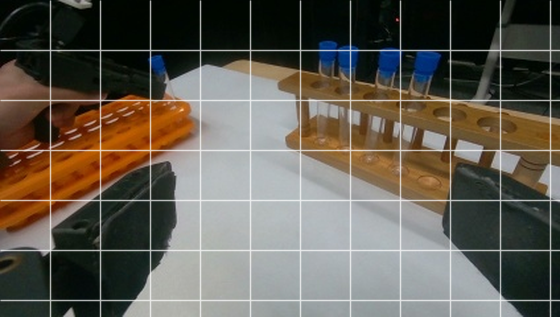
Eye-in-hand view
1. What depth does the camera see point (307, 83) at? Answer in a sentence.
The camera is separated from point (307, 83) by 292 millimeters.
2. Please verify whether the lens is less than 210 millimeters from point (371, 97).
no
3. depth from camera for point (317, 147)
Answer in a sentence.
The range from the camera to point (317, 147) is 324 millimeters.
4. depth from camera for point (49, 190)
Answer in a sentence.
The camera sees point (49, 190) at a depth of 312 millimeters.
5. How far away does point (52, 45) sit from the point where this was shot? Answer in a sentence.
The estimated depth of point (52, 45) from the camera is 283 millimeters.
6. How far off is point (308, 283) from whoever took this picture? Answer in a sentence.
In this image, the depth of point (308, 283) is roughly 214 millimeters.
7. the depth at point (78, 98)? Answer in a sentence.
Point (78, 98) sits 303 millimeters from the camera.
